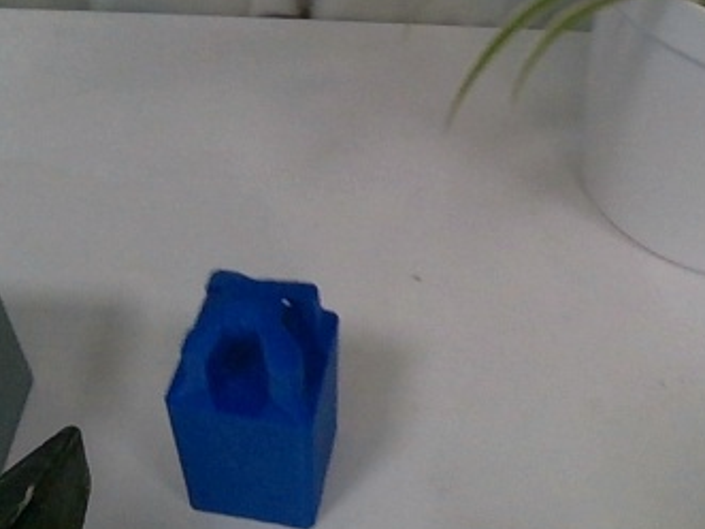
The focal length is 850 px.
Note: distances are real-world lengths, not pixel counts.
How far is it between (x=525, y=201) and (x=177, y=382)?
22.1 centimetres

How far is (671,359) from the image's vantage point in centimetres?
34.8

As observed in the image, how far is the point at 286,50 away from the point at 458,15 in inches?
4.35

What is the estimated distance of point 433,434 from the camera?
32.2 cm

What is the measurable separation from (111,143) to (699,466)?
0.317m

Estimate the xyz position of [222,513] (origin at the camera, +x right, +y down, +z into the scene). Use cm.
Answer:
(-4.5, 8.7, 29.7)

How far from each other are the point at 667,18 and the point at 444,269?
14.0cm

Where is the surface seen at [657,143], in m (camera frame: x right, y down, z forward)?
(0.126, -0.050, 0.348)

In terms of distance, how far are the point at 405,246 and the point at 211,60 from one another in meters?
0.187

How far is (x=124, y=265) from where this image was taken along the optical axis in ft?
1.250

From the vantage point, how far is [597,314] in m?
0.364

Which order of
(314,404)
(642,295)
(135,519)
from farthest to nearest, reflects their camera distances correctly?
1. (642,295)
2. (135,519)
3. (314,404)

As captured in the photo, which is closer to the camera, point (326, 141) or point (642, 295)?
point (642, 295)

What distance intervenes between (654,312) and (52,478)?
0.322m

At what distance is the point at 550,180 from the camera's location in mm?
426

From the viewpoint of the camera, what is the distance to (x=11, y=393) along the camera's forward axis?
0.315 meters

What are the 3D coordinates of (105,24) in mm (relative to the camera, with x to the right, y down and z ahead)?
(-153, -149, 525)

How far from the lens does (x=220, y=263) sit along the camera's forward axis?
383 millimetres

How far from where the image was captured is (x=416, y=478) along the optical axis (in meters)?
0.308

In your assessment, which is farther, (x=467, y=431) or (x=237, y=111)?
(x=237, y=111)

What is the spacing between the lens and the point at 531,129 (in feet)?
1.491

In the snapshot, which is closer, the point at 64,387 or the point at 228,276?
the point at 228,276

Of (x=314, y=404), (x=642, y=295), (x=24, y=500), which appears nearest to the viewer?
(x=24, y=500)
